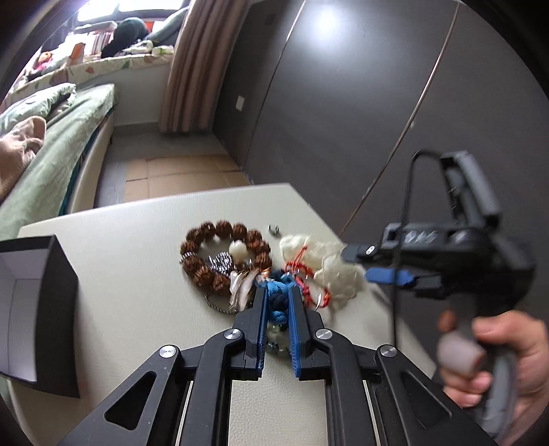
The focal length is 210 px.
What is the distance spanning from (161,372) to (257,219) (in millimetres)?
221

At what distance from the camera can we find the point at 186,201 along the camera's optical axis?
0.809ft

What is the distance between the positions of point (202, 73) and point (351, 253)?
1.523 meters

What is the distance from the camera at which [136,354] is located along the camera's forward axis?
0.116 m

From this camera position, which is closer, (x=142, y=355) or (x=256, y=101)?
(x=142, y=355)

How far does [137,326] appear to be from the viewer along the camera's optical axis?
0.431ft

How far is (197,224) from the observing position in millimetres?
227

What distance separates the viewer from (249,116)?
104.4cm

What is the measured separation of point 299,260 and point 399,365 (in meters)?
0.174

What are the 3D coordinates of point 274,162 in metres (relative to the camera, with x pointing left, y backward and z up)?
(0.008, -0.933, 0.349)

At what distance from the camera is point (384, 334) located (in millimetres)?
193

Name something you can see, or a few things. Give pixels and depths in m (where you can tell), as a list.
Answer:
- white table [137, 274]: 0.161 m
- brown bead bracelet [222, 234]
- open black box [38, 309]
- sheer white pouch [323, 261]: 0.221 m

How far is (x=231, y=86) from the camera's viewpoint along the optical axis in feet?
3.794

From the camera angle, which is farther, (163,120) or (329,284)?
(163,120)

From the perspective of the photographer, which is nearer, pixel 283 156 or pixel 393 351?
pixel 393 351

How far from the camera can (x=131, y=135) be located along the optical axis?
1175 mm

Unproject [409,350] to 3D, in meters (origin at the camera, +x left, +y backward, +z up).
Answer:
(-0.153, -0.182, -0.128)

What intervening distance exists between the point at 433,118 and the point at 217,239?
57.0 centimetres
